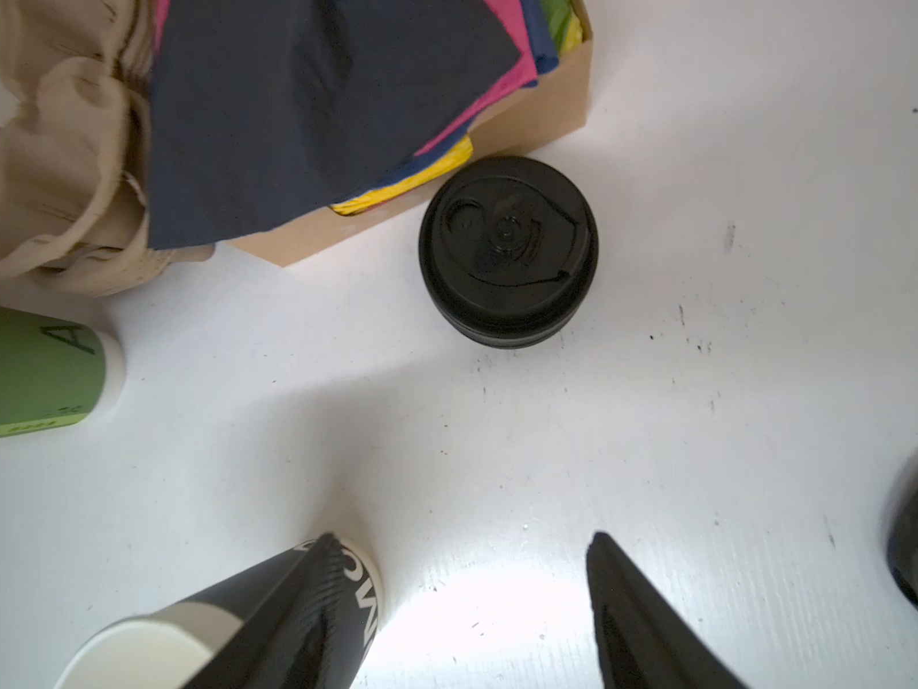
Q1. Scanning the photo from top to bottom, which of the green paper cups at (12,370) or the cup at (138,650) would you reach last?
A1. the cup

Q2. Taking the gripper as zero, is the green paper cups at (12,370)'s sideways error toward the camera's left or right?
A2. left

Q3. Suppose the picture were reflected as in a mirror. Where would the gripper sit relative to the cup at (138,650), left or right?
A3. left

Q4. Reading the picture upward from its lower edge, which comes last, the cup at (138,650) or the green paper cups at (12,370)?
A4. the green paper cups

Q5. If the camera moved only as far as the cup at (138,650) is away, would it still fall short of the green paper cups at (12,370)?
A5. yes

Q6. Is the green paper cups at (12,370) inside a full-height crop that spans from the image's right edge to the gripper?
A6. no

